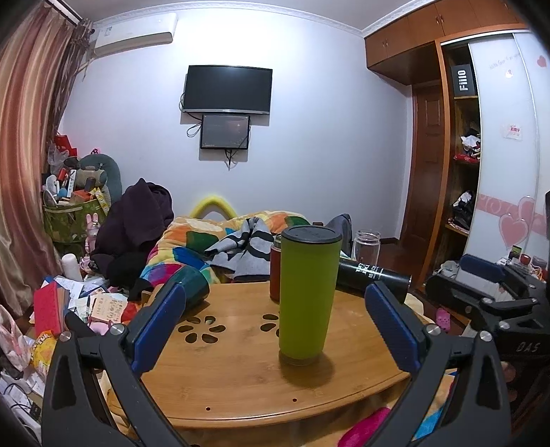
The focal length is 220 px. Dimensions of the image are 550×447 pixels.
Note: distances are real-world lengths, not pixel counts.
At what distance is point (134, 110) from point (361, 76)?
7.504ft

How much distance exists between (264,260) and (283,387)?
0.447 meters

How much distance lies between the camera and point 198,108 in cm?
152.7

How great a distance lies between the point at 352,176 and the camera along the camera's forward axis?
6.946 feet

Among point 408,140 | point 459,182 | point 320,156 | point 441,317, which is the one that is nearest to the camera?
point 441,317

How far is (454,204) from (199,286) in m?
1.756

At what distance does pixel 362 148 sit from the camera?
2.053 meters

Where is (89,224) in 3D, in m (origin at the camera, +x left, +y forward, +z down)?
(0.984, 0.837, 0.006)

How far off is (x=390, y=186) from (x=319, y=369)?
250.9 cm

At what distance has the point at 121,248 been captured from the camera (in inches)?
32.26

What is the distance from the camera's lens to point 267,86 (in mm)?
1605

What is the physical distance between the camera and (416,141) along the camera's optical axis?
6.677 feet

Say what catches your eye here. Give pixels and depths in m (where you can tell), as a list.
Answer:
- tall green cup (307, 294): 0.214 m
- round wooden table (240, 382): 0.213 m
- dark green cup (185, 284)

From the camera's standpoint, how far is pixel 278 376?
0.225 m

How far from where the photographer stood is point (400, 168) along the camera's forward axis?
2258mm

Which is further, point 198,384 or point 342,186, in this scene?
point 342,186

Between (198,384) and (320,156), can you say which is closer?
(198,384)

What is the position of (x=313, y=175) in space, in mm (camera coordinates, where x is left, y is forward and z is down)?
(-368, 2011, -455)
